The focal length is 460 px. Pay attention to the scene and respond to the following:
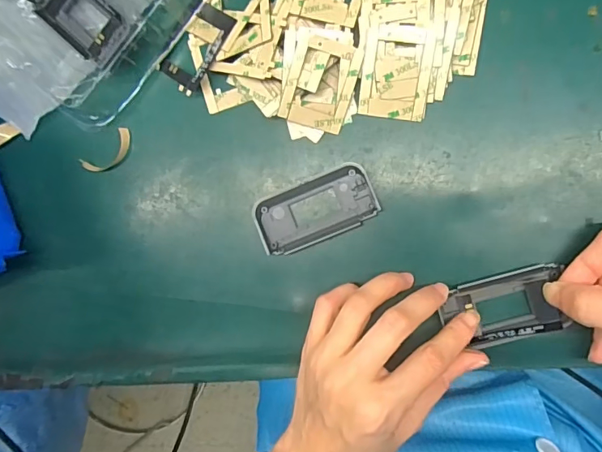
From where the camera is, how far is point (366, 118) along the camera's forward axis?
0.284 m

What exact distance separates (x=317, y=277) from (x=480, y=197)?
11.2cm

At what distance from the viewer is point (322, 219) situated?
0.292m

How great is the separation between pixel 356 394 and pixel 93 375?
19.3 cm

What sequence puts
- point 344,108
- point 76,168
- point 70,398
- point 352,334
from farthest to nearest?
point 70,398 > point 76,168 > point 344,108 > point 352,334

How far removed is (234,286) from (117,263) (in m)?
0.086

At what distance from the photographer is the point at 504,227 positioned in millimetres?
272

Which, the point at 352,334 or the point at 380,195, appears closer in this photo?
the point at 352,334

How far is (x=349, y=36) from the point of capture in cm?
27.0

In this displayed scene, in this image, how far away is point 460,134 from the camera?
275mm

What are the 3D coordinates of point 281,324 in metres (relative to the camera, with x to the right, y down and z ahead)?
(-0.012, 0.064, 0.302)

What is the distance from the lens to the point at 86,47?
11.67 inches

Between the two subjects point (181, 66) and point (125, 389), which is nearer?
point (181, 66)

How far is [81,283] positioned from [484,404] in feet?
1.078

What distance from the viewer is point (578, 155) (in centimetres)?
26.3

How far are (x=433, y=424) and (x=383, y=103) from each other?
0.273m

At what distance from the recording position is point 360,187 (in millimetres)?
284

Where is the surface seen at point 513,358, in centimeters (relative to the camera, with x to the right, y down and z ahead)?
(13.2, 8.2, 27.9)

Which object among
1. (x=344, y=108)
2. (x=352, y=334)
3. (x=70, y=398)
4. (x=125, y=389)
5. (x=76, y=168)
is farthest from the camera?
(x=125, y=389)

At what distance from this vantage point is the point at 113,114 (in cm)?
30.9

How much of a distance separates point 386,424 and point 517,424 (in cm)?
19.9

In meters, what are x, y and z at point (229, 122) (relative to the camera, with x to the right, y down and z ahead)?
(-0.046, -0.067, 0.301)

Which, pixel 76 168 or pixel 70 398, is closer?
pixel 76 168
